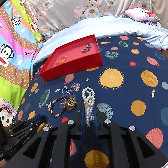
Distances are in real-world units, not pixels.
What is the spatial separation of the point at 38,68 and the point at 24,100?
11.92 inches

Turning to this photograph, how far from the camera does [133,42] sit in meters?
0.298

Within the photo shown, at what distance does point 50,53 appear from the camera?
466 mm

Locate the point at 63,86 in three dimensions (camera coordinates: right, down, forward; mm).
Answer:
(-68, 9, 255)

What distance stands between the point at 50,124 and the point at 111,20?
1066 millimetres

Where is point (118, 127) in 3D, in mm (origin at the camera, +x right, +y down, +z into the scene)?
(32, 41, 62)

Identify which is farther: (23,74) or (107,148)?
(23,74)

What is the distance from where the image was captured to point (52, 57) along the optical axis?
15.31 inches

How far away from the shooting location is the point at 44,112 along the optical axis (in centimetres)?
21.6

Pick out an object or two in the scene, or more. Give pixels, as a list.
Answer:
- pearl bracelet [88,102]

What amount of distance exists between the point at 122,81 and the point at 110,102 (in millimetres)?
65

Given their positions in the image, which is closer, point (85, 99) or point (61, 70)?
point (85, 99)

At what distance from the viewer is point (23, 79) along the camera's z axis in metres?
0.435

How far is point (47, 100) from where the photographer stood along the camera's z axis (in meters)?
0.243

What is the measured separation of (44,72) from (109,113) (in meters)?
0.254

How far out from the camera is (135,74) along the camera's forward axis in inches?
7.23

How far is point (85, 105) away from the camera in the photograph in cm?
12.0

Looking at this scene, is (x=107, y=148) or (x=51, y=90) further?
(x=51, y=90)
